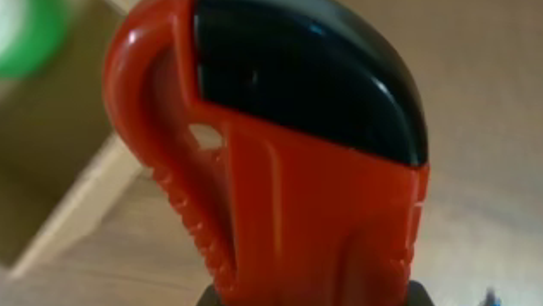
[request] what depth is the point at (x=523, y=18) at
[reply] Approximately 353 millimetres.
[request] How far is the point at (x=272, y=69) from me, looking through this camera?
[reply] Approximately 62 millimetres.
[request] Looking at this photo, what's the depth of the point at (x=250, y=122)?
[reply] Approximately 65 millimetres.
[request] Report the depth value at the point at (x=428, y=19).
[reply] Approximately 357 millimetres.
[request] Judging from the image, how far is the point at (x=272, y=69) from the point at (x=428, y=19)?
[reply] Approximately 322 millimetres.
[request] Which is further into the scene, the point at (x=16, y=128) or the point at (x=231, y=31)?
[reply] The point at (x=16, y=128).
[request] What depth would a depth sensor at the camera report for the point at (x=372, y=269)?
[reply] Approximately 73 millimetres.
